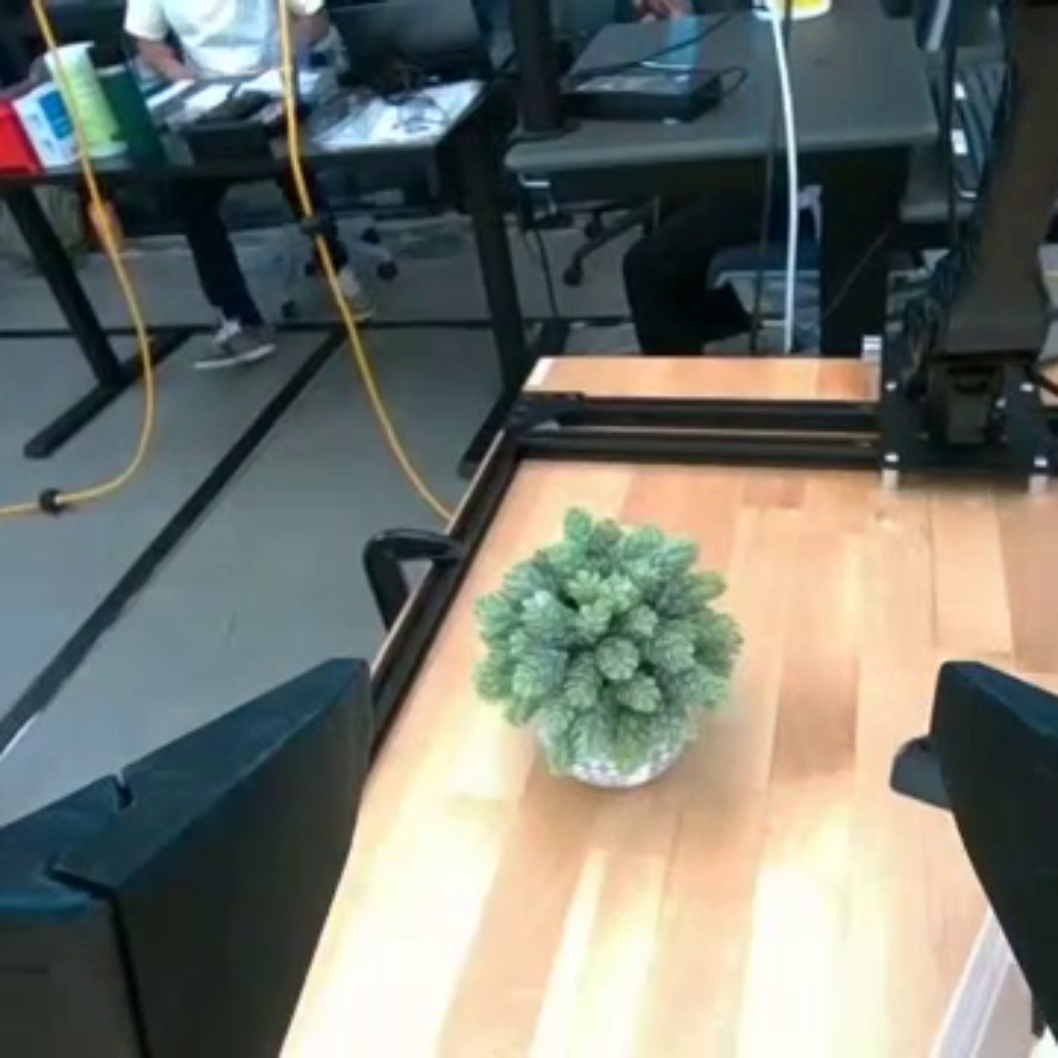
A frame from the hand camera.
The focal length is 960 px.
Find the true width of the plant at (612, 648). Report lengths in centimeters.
12.7 centimeters.
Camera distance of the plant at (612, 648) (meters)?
0.482 meters.
